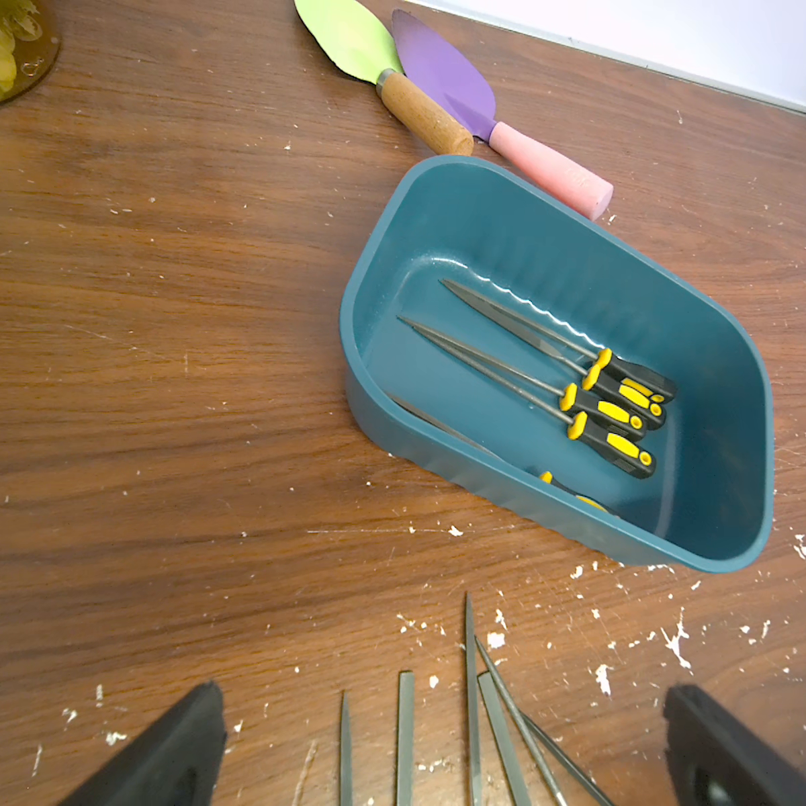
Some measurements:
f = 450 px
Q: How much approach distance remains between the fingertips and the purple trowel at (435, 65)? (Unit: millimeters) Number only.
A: 379
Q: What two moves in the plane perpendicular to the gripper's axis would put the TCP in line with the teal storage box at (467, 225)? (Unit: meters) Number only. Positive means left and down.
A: -0.018, -0.072
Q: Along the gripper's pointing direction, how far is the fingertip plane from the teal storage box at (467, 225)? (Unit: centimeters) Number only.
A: 23.4
